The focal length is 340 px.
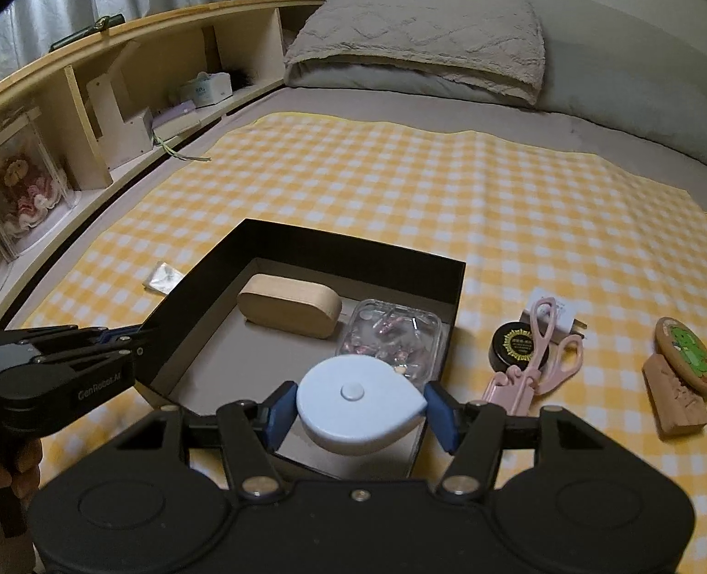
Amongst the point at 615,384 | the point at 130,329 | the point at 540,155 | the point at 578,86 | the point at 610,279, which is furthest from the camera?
the point at 578,86

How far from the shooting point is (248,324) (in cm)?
28.2

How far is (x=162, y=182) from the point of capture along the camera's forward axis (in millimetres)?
488

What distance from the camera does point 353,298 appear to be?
0.953 feet

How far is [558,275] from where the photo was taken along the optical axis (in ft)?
0.988

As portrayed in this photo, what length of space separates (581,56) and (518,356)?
980mm

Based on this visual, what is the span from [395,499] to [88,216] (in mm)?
607

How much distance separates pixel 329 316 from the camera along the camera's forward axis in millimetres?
247

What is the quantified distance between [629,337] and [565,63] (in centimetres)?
84.1

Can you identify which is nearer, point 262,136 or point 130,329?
point 130,329

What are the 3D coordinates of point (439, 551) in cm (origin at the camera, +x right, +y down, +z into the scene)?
(1.2, 3.9, 3.8)

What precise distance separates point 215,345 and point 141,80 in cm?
81.4

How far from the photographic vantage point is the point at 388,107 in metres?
0.696

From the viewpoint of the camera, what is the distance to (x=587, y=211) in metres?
0.378

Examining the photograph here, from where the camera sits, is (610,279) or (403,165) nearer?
(610,279)

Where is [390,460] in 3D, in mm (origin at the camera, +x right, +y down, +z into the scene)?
(21, 102, 181)

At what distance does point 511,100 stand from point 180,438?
0.920m

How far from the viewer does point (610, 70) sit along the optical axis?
611mm

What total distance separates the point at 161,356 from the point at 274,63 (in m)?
0.967

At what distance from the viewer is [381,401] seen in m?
0.121

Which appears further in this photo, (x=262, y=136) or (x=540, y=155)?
(x=262, y=136)

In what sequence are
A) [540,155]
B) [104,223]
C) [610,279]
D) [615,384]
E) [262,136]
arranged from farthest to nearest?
1. [262,136]
2. [540,155]
3. [104,223]
4. [610,279]
5. [615,384]

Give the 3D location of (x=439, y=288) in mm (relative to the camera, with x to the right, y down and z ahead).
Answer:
(66, 1, 255)
